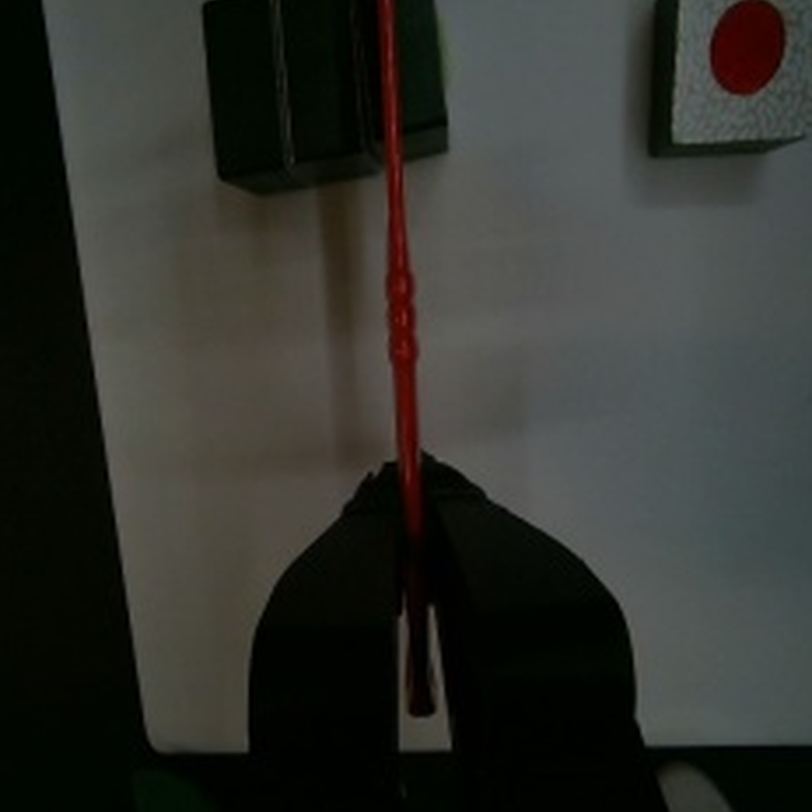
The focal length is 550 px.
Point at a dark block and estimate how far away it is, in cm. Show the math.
Location: (239, 29)
Edges: (212, 97), (282, 89)
Span in the image = √((282 - 212)² + (97 - 89)²) = 70 px
Physical span ≈ 1.8 cm
Distance = focal length × physical span / span in the image = 550 × 1.8 / 70 = 14.1 cm
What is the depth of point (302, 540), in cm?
18.6
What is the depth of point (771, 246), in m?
0.157
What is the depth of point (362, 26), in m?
0.132
